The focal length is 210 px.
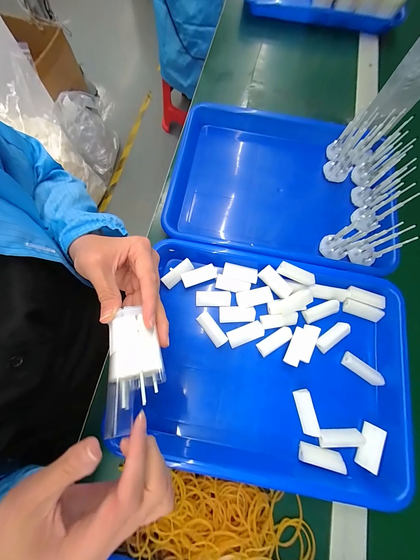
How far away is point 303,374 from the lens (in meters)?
0.264

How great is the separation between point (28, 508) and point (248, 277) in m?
0.263

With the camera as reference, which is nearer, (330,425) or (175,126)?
(330,425)

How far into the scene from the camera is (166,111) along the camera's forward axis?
3.916 feet

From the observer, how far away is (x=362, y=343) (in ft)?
0.915

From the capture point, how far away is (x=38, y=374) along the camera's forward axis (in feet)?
0.604

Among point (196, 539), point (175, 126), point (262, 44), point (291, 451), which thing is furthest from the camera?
point (175, 126)

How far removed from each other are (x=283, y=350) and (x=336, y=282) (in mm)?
115

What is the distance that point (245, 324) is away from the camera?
0.272 meters

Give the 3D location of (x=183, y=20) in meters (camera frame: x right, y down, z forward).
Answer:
(-0.096, -0.925, 0.762)

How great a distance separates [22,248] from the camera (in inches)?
6.62

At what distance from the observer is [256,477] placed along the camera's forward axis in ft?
0.700

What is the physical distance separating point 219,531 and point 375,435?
0.630 feet

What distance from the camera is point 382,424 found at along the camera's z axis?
24.7 centimetres

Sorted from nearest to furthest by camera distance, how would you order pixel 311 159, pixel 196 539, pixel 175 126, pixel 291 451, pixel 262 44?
pixel 196 539
pixel 291 451
pixel 311 159
pixel 262 44
pixel 175 126

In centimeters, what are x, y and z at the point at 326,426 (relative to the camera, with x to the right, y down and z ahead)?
(13.7, 17.3, 24.8)

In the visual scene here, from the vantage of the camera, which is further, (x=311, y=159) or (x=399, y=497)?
(x=311, y=159)

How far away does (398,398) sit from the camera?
25.0cm

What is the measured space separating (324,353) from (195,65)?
1.102 meters

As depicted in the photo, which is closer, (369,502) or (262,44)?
(369,502)

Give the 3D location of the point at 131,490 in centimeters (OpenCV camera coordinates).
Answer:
(-4.9, 13.1, 12.9)

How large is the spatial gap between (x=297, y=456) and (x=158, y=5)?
1429 mm

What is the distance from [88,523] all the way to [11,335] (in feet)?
0.440
